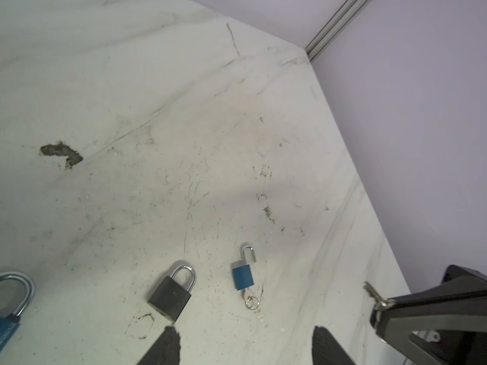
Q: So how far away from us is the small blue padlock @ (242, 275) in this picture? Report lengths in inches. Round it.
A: About 11 inches
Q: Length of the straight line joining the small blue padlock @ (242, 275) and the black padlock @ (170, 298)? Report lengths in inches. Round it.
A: About 4 inches
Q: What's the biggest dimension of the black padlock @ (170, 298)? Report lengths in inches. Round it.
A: About 2 inches
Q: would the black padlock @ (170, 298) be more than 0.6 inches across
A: Yep
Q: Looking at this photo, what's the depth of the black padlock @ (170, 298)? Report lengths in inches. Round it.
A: About 9 inches
